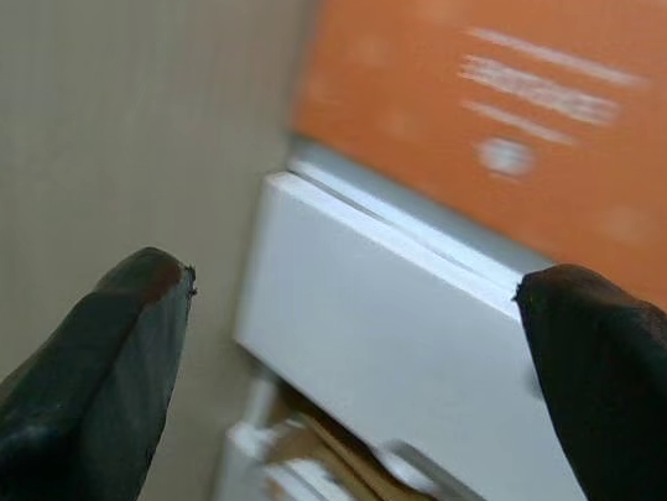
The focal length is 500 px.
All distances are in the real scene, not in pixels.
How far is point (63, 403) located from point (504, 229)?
0.26 meters

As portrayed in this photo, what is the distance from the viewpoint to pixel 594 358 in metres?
0.08

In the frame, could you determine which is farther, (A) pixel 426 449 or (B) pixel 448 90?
(A) pixel 426 449

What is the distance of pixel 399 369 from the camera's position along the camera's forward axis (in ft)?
1.09

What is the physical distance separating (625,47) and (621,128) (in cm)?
3.5

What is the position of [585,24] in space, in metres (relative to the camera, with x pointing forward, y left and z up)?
(0.233, -0.115, 0.103)

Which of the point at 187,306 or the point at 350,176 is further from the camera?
the point at 350,176

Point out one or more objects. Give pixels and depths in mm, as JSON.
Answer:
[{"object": "orange box", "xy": [511, 99], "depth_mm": 260}]

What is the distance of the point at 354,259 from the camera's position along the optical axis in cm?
32.8

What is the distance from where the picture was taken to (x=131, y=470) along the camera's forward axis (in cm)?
7.1

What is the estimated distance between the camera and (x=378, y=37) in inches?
11.54

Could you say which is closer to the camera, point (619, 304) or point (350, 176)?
point (619, 304)

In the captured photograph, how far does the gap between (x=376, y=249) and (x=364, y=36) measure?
12.7cm

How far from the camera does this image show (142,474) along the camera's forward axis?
7.6 cm

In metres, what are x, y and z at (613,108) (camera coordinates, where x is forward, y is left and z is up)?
(0.236, -0.128, 0.065)

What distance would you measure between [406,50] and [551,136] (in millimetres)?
93

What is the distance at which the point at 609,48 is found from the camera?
0.755ft

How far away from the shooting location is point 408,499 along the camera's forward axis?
392 millimetres
